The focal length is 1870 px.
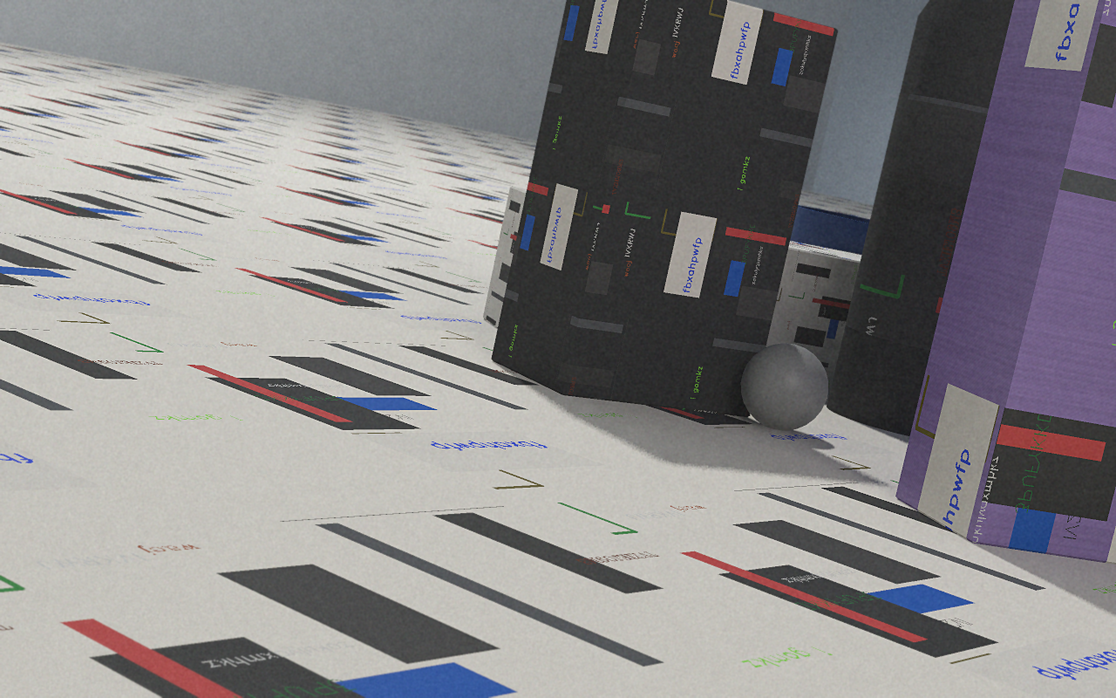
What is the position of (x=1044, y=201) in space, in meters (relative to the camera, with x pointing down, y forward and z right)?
(-0.048, 0.614, 0.159)

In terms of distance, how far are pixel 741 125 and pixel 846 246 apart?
0.823 feet

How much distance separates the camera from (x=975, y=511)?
24.53 inches

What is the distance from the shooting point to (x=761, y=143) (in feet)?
2.53

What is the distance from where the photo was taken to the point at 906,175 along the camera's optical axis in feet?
2.77

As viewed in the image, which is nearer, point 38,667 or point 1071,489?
point 38,667

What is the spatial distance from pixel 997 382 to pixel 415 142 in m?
2.47

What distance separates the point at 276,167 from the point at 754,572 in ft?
4.22

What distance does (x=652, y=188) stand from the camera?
74.9 cm

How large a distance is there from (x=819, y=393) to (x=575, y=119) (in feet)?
0.49

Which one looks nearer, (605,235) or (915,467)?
(915,467)

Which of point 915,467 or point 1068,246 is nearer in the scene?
point 1068,246

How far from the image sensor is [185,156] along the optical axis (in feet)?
5.32

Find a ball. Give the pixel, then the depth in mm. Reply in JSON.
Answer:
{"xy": [784, 386], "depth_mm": 761}

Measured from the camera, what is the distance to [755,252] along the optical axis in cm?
78.0

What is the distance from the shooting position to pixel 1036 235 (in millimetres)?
615

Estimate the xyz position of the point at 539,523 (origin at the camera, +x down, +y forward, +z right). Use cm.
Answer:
(4.8, 51.6, -0.5)

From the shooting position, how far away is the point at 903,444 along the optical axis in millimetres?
817
